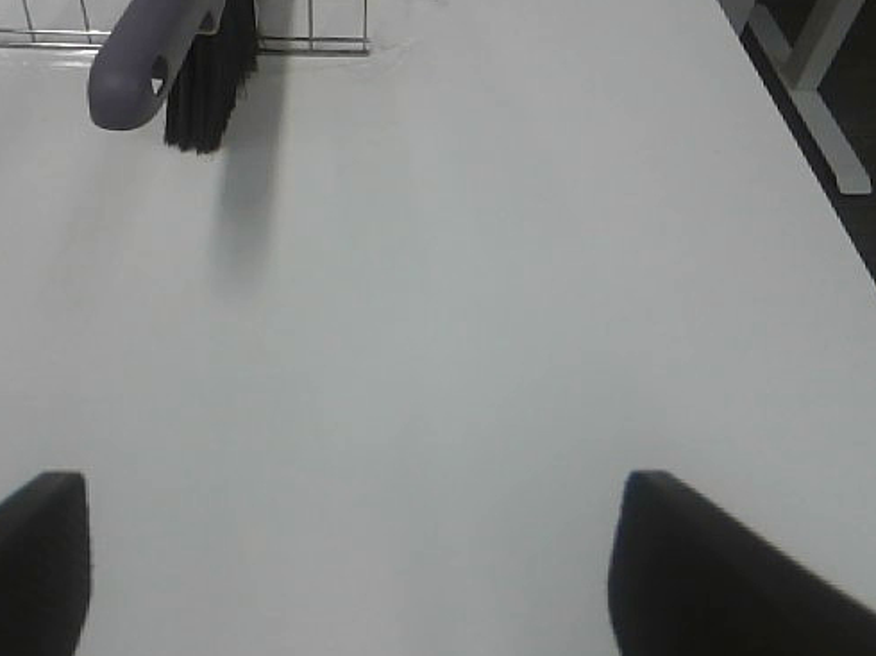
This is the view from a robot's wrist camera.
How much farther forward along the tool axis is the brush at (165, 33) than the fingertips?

About 11.9 inches

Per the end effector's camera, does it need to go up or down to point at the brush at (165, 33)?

Up

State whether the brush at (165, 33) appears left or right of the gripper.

Left

